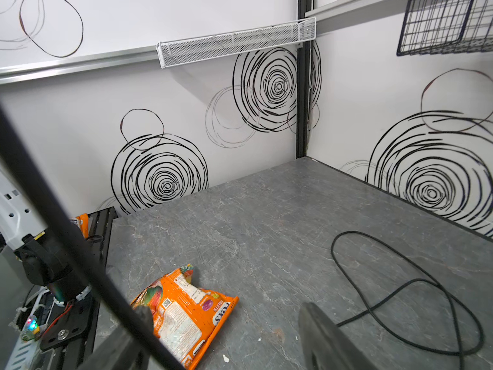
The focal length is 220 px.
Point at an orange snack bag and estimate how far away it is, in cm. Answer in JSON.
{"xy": [187, 316], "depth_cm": 31.6}
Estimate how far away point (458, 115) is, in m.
0.435
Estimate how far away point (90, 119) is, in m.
0.598
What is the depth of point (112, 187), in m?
0.686
